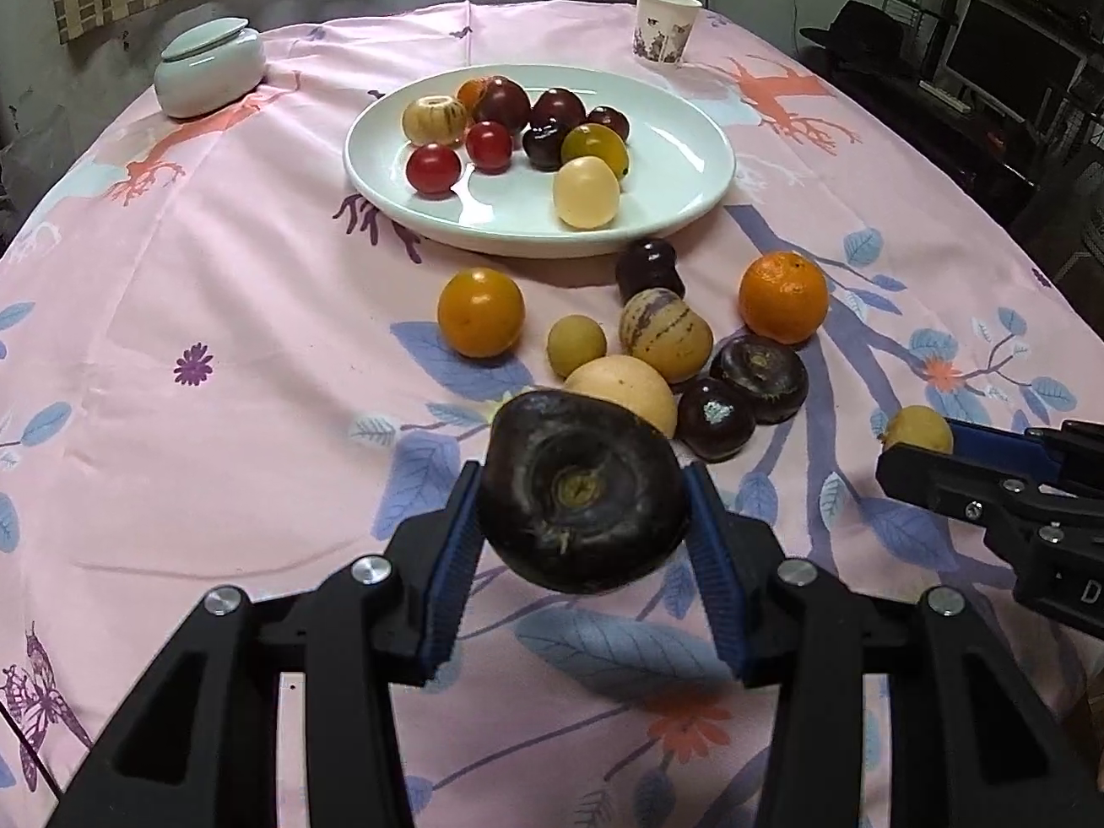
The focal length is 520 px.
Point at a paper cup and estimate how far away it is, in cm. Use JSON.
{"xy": [664, 19], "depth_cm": 46.1}
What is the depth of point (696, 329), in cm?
20.7
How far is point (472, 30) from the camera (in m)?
0.546
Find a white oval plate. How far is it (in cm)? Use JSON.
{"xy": [683, 160], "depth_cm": 34.5}
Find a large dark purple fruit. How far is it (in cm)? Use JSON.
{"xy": [584, 506], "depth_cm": 10.3}
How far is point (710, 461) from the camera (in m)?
0.201
